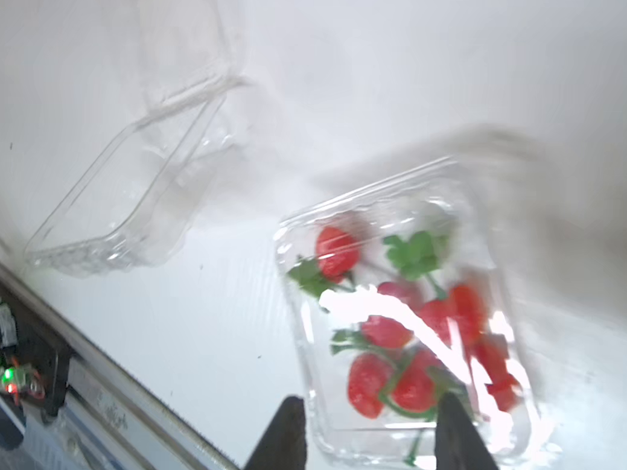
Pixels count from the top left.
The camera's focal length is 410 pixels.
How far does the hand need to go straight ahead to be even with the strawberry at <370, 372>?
0.078 metres
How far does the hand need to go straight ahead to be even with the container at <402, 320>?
0.083 metres
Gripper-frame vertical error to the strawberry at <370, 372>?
down 0.074 metres
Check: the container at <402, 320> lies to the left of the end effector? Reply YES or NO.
NO
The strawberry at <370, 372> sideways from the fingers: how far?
right 0.007 metres
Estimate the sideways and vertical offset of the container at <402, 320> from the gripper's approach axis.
right 0.021 metres / down 0.047 metres
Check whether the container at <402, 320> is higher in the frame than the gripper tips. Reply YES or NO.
YES
